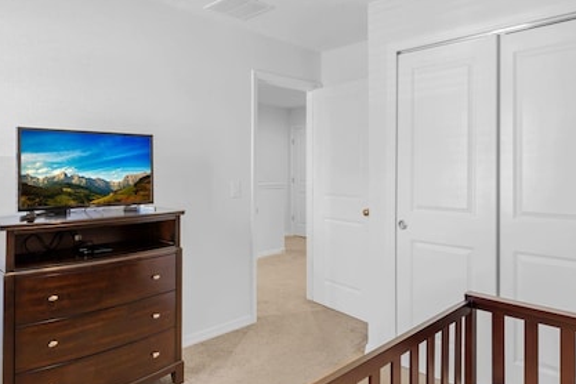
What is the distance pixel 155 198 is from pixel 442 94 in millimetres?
2004

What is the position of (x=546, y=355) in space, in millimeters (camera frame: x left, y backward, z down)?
(-1336, -2327, 842)

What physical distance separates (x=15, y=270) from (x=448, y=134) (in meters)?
2.43

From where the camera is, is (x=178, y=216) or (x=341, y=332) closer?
(x=178, y=216)

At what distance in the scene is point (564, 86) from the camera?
7.15 ft

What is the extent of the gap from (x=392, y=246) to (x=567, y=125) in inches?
48.5

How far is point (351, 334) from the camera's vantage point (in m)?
3.39

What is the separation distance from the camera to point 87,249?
7.33 feet

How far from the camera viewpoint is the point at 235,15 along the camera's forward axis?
3.07 m

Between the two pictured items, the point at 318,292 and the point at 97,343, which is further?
the point at 318,292

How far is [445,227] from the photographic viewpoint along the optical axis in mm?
2661

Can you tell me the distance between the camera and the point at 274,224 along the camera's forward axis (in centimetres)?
673

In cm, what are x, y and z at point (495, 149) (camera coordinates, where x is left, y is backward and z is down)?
(-116, -243, -24)

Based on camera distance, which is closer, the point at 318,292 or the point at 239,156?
the point at 239,156

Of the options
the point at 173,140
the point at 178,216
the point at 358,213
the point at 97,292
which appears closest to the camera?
the point at 97,292

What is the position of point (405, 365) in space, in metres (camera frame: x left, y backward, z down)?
(-0.76, -2.90, 1.13)

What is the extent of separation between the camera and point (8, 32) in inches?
86.4

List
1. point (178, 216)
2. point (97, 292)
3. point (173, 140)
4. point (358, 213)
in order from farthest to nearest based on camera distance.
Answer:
point (358, 213) → point (173, 140) → point (178, 216) → point (97, 292)

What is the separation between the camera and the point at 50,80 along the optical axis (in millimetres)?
2368

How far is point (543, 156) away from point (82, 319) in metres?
2.50

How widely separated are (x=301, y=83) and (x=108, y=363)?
277 centimetres

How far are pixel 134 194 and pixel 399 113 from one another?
1781mm

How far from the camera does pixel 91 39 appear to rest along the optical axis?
2527mm
